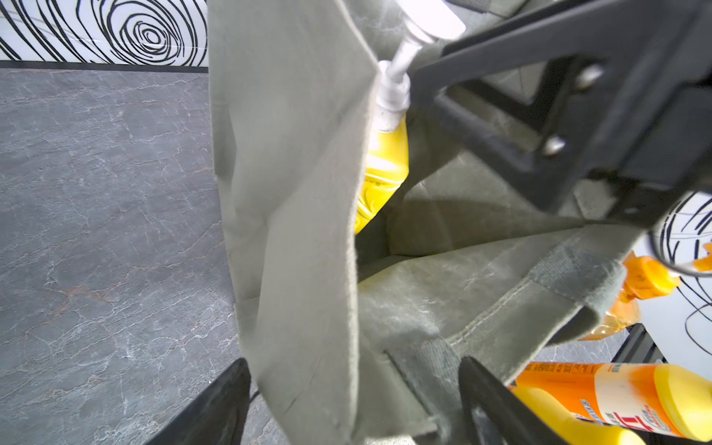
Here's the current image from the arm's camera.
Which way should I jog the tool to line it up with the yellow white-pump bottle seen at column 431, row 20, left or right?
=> Right.
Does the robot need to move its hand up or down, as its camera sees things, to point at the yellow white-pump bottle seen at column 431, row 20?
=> Up.
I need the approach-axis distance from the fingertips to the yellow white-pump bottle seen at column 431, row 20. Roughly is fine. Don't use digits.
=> Three inches.
